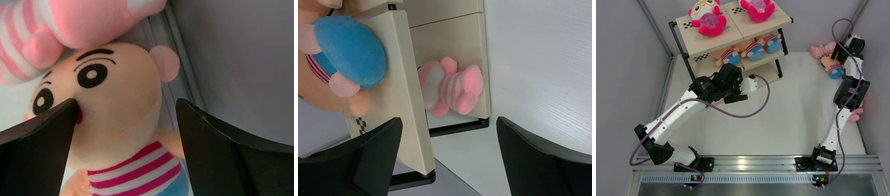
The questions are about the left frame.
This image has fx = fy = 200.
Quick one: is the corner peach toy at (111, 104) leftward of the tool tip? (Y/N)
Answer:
Y
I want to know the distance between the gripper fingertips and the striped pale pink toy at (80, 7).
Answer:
about 76 mm
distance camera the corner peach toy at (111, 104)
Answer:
about 139 mm
